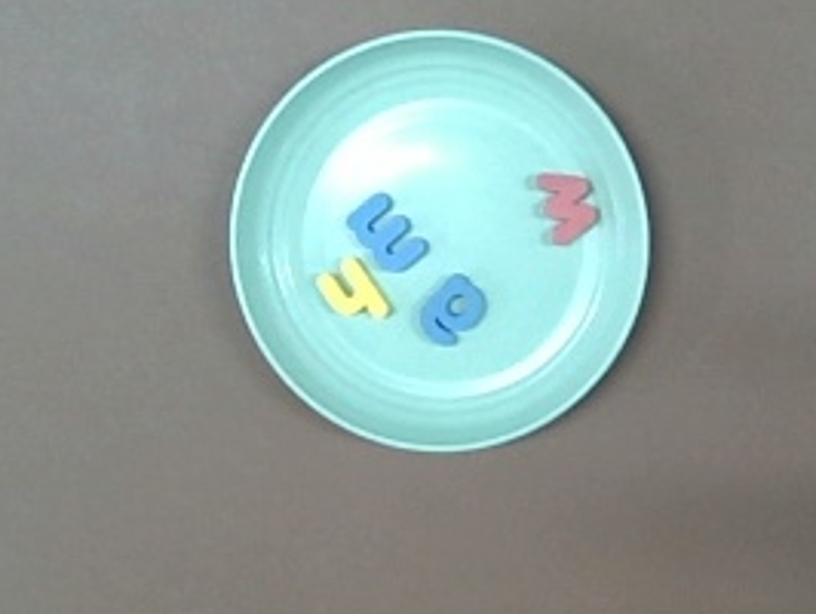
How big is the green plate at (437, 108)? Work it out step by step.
Actual size ≈ 20.0 cm
Opposite edges: (438, 32), (438, 452)
Size in pixels = 452 − 32 = 420 px
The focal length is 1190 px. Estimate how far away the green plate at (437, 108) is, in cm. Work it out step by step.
Depth = focal length × actual size / size in pixels = 1190 × 20.0 / 420 = 56.7 cm
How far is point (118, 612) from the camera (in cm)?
62.3
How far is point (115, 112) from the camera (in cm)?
57.8
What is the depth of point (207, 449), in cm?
60.8
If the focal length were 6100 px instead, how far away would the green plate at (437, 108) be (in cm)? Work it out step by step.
Depth = focal length × actual size / size in pixels = 6100 × 20.0 / 420 = 290.5 cm
